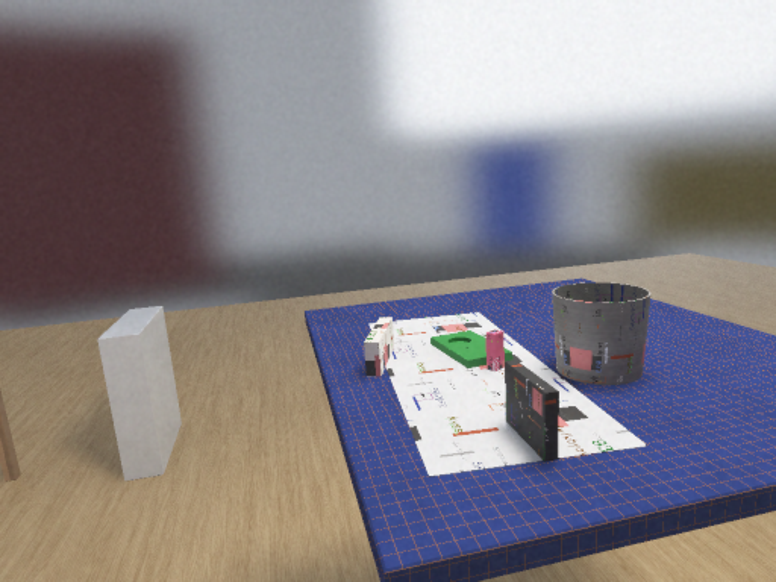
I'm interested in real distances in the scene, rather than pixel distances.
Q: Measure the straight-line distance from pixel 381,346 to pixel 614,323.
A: 0.309 meters
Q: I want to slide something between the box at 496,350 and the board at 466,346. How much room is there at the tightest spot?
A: 0.009 meters
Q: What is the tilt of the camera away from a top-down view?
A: 78 degrees
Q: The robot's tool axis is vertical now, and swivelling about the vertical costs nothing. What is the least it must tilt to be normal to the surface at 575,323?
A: 87 degrees
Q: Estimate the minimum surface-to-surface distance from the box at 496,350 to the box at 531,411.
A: 0.147 meters
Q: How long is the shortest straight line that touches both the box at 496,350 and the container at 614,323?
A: 0.067 meters
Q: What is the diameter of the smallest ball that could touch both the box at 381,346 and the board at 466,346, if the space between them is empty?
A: 0.061 meters
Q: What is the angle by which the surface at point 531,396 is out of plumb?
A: 0 degrees
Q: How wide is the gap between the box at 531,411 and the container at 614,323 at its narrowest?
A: 0.135 meters
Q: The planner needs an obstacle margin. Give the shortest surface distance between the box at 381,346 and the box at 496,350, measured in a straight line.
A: 0.147 meters
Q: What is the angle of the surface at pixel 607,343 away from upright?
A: 3 degrees
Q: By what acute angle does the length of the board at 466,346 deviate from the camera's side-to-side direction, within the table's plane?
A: 70 degrees
